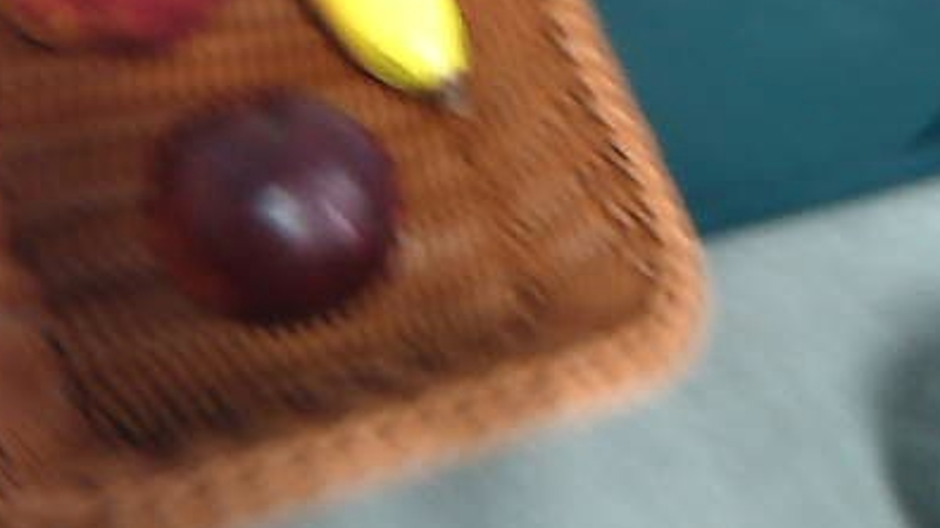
The basket at <74, 422> has a depth from the camera of 278 mm.
From the image, the width of the dark maroon plum at <274, 203> is estimated at 60 mm.
By my estimate, the dark maroon plum at <274, 203> is 257 mm from the camera.
